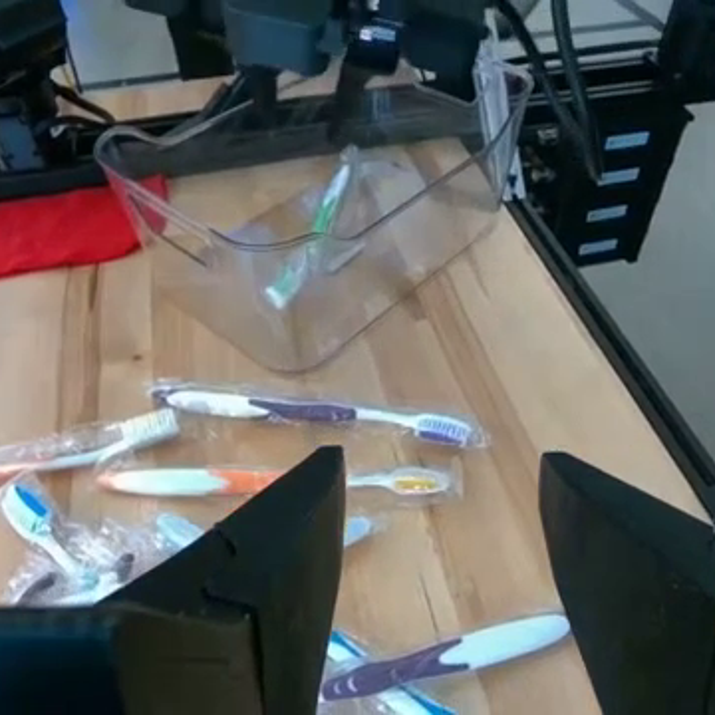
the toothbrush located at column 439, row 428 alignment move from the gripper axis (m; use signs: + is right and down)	[0.019, 0.100]
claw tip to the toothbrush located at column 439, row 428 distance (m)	0.248
